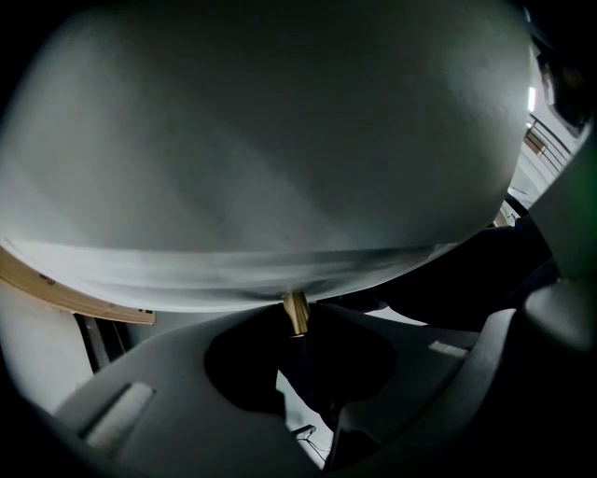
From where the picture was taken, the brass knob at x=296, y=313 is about 94 mm away.
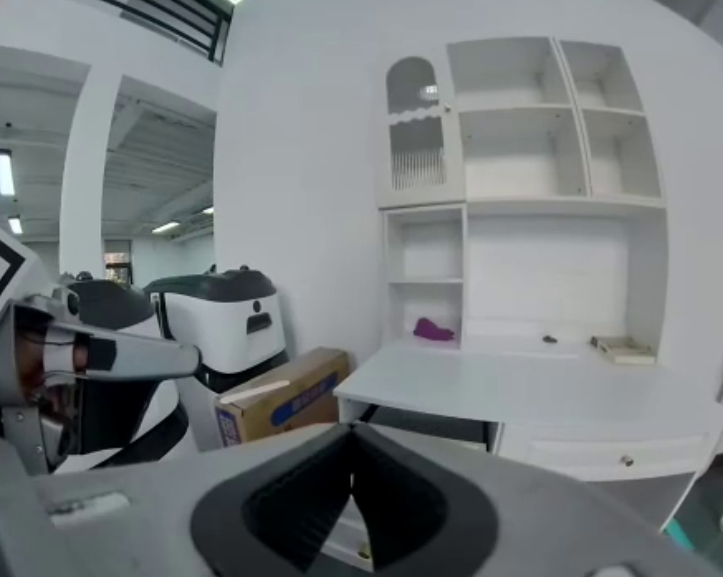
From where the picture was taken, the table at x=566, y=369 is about 593 mm away.
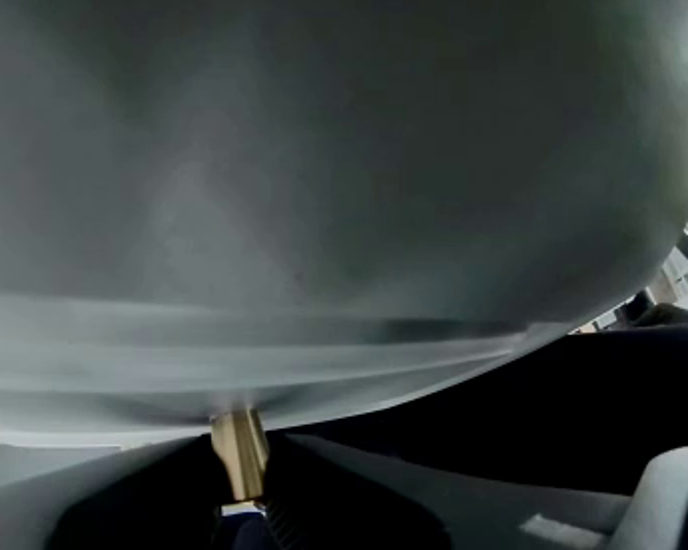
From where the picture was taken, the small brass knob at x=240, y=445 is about 86 mm away.
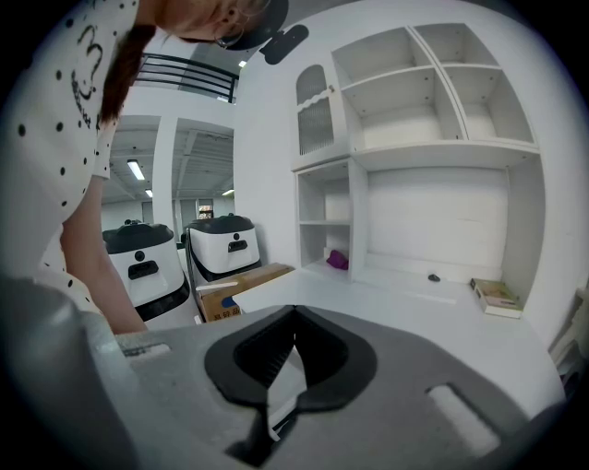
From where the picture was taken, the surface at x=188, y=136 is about 1637 mm away.
